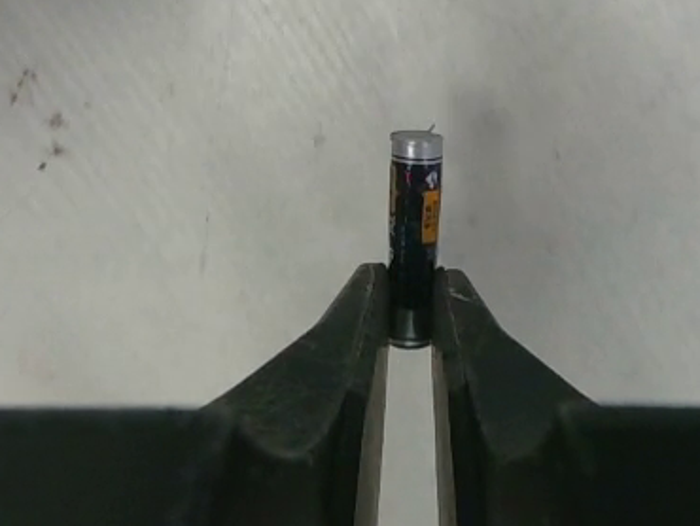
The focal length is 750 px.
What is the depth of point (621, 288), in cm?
17.9
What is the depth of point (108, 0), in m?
0.166
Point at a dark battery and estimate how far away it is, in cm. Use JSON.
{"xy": [417, 150], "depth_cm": 13.6}
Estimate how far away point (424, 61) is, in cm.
16.4
